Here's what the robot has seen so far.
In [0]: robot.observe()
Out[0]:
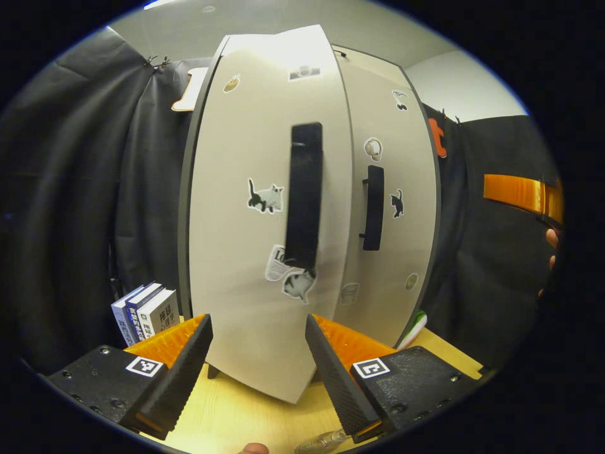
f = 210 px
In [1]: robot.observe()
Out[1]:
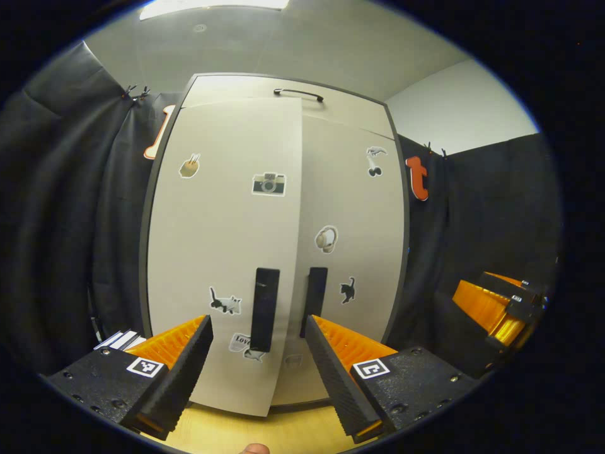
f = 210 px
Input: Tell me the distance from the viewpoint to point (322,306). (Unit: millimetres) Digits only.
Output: 334
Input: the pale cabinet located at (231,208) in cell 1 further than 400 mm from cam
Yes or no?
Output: no
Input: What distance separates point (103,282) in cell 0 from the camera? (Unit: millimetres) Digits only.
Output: 410
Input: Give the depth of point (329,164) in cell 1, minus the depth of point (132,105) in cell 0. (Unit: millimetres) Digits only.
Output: -55
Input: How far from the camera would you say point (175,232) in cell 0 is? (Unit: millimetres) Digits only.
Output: 620
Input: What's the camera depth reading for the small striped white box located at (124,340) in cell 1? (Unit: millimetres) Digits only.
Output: 312
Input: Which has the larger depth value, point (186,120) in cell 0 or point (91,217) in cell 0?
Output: point (186,120) in cell 0
